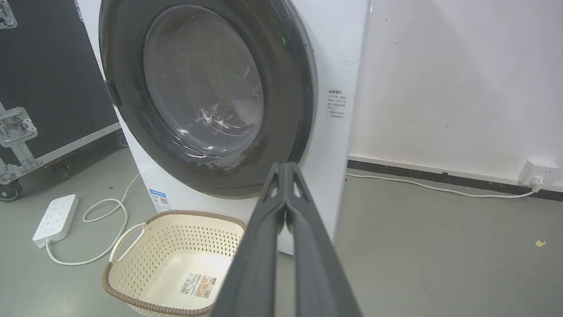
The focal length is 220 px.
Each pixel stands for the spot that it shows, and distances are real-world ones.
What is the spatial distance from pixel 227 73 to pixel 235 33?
0.103m

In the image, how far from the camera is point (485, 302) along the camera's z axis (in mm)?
498

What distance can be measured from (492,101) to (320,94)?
0.740m

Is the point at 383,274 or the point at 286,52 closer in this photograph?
the point at 286,52

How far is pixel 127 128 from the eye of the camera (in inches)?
22.92

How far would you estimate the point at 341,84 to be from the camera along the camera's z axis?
1.103 feet

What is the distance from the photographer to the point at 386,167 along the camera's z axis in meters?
0.932

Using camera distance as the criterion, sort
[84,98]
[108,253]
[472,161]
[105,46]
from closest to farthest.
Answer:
[105,46] → [108,253] → [472,161] → [84,98]

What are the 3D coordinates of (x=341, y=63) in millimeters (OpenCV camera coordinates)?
(92, -141, 323)

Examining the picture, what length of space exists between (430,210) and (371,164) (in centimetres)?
28.2

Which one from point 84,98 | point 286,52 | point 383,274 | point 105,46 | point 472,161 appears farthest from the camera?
point 84,98

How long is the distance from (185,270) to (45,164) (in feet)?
2.802

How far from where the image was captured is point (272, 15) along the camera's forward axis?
289 millimetres

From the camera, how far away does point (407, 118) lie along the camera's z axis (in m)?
0.813

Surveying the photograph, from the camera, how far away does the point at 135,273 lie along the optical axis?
0.526m

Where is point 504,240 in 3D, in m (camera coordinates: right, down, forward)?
(0.715, 0.266, 0.642)

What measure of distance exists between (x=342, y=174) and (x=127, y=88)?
511 millimetres

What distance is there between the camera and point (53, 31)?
833mm

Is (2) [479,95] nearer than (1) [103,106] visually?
Yes

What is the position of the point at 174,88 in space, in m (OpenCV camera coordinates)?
(-0.246, -0.158, 0.496)

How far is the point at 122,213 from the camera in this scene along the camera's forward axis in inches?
32.04

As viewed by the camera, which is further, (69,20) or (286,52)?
(69,20)

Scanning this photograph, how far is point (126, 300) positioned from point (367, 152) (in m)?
0.919
